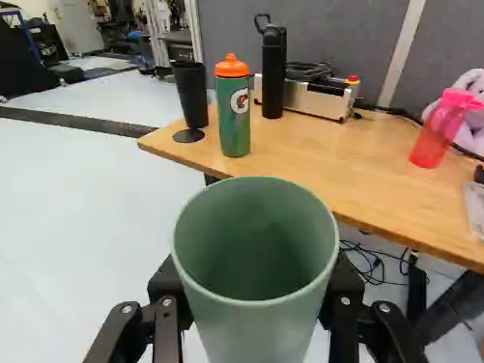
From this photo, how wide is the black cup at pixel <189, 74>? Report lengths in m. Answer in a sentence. A grasp on the black cup at pixel <189, 74> requires a jaw opening of about 0.069 metres.
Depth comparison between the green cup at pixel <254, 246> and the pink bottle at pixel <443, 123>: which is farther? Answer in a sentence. For the green cup at pixel <254, 246> versus the pink bottle at pixel <443, 123>, the deeper object is the pink bottle.
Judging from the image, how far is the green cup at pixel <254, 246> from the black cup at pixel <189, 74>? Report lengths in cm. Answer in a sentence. The 3D distance between the green cup at pixel <254, 246> and the black cup at pixel <189, 74> comes to 57.3 centimetres.
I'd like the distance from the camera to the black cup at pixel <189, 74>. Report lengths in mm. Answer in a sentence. Relative to the camera, the black cup at pixel <189, 74> sits at a depth of 577 millimetres.
